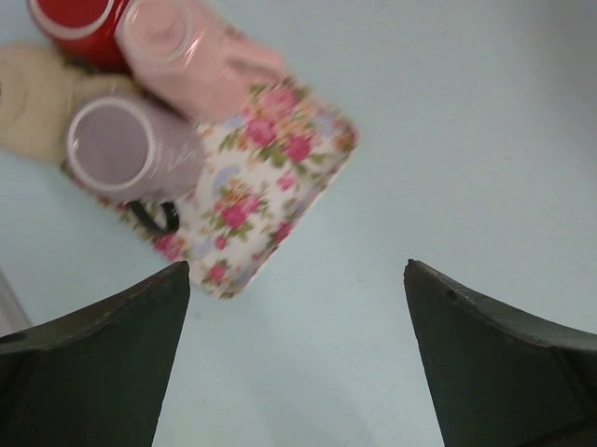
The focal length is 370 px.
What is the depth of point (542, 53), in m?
0.331
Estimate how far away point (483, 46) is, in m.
0.334
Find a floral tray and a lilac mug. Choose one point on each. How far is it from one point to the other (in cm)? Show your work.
Floral tray: at (274, 155), depth ≈ 35.6 cm
Lilac mug: at (133, 153), depth ≈ 27.7 cm
Offset across the image ≈ 10.3 cm
Depth offset = 35.6 − 27.7 = 7.9 cm
Distance = √(offset across the image² + depth offset²) = √(10.3² + 7.9²) = 13.0 cm
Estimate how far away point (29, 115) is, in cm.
28.0
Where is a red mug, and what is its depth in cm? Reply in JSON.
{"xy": [79, 25], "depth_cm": 27.2}
